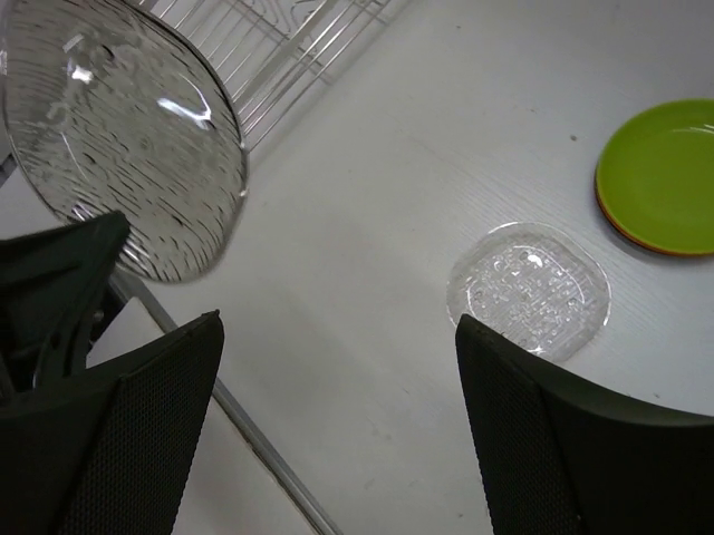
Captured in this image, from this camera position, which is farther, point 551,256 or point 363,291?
point 363,291

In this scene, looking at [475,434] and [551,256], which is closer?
[475,434]

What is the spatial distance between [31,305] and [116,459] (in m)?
0.205

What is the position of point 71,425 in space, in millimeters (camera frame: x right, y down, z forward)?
(-47, 25, 71)

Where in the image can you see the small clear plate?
[530,290]

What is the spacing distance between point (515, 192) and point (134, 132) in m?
0.378

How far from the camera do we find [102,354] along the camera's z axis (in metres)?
0.611

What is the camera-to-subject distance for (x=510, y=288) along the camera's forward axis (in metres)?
0.454

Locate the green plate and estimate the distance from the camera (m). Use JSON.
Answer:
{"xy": [658, 167], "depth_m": 0.422}

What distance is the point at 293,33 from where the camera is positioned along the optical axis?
0.629 meters

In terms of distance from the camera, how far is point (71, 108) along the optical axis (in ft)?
0.777

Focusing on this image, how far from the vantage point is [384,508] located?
17.61 inches

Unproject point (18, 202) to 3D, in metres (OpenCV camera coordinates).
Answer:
(-0.581, -0.124, 0.741)

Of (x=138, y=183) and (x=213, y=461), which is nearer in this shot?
(x=138, y=183)

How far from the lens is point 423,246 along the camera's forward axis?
49.5cm

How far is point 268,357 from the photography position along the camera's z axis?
0.530 meters

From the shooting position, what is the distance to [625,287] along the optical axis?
16.46 inches

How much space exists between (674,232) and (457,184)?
0.701 feet

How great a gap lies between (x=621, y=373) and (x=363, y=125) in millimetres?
401

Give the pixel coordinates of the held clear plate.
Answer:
[123, 144]
